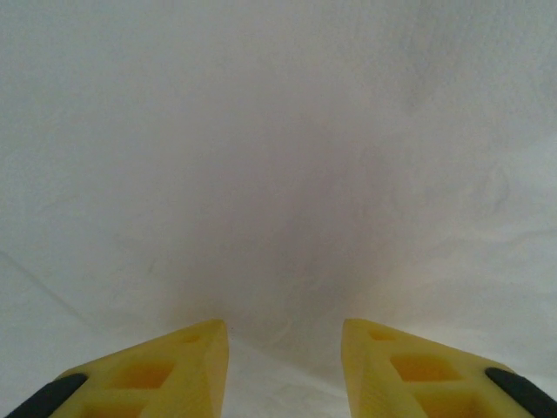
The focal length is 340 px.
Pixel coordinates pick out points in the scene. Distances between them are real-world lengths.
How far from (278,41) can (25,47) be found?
6.5cm

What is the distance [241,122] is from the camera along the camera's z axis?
0.297 feet

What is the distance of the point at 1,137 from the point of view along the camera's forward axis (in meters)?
0.094

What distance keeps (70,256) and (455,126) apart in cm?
11.2

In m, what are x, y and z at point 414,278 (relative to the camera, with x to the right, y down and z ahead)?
(0.038, 0.020, 0.096)

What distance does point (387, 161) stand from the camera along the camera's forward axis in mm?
89

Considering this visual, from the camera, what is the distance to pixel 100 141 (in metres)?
0.094

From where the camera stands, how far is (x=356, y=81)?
86 millimetres

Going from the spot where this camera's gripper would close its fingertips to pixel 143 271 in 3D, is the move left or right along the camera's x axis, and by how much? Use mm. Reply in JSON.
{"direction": "left", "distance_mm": 41}

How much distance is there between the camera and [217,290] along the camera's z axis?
10.0cm

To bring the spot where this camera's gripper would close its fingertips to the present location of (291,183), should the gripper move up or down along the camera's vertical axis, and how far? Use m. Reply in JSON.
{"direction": "up", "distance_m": 0.042}

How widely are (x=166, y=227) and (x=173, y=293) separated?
0.020 metres

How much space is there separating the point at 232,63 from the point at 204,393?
0.077 m

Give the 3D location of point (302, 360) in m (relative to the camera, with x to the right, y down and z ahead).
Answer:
(0.007, 0.046, 0.104)

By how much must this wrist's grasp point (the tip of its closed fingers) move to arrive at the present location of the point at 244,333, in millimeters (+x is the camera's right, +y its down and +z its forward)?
(-12, 3, 9)

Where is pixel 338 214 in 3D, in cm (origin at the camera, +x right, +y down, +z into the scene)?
(1.6, 0.2, 9.4)

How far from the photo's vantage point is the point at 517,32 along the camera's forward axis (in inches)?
3.07

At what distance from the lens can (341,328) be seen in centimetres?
10.1

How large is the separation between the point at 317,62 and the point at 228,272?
6.2 cm

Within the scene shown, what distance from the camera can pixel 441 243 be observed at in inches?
3.64

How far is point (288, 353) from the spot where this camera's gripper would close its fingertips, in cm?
1.3

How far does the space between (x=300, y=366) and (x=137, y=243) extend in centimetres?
6.1
